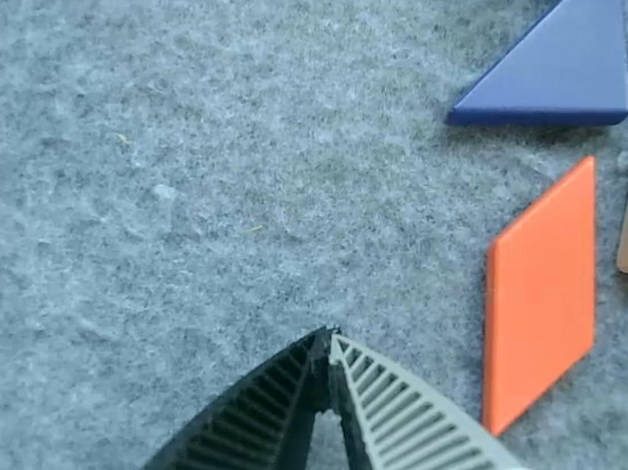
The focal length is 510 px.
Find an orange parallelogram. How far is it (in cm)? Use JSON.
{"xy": [541, 298], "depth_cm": 12.7}
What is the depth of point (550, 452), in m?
0.132
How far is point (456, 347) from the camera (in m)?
0.134
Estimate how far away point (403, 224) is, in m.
0.137
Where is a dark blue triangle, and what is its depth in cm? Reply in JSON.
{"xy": [565, 70], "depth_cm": 13.1}
